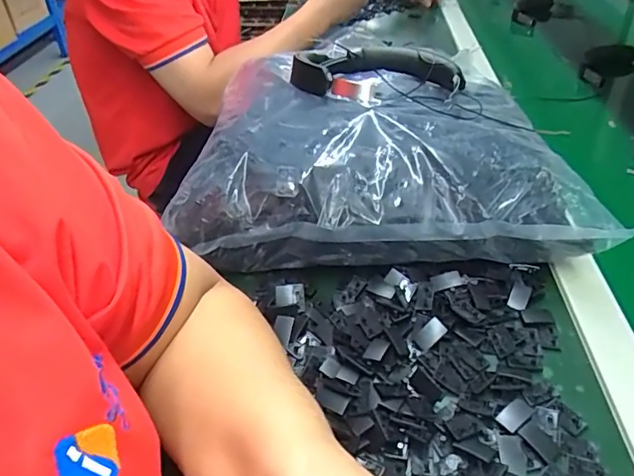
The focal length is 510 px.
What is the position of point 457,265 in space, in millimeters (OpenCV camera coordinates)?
(126, 24, 458)

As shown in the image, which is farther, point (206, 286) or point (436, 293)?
point (436, 293)

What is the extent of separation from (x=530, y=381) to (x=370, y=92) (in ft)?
0.899

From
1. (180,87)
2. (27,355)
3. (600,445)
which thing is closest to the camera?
(27,355)

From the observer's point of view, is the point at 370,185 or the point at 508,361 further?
the point at 370,185

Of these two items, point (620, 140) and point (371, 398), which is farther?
point (620, 140)

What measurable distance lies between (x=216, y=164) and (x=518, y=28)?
34.55 inches

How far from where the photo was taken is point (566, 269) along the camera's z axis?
463 mm

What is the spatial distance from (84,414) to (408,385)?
0.791ft

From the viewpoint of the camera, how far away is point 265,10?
177.4 cm

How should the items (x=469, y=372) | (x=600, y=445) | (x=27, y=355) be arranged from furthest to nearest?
(x=469, y=372) > (x=600, y=445) > (x=27, y=355)

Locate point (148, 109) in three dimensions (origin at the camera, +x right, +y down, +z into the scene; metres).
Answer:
(-0.307, -0.236, 0.935)

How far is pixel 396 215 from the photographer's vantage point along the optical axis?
0.437 meters

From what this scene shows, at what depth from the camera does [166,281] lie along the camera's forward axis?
0.292 meters

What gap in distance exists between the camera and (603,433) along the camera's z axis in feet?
1.144

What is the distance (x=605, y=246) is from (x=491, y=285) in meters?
0.102

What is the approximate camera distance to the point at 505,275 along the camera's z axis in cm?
45.7

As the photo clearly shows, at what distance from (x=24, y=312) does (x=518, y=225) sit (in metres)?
0.364

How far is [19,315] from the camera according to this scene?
19.0cm

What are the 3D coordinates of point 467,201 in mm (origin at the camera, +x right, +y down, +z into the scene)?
(127, -31, 427)

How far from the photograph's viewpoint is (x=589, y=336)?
1.349 ft

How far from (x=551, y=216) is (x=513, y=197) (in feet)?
0.127

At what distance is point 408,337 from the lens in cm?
41.9
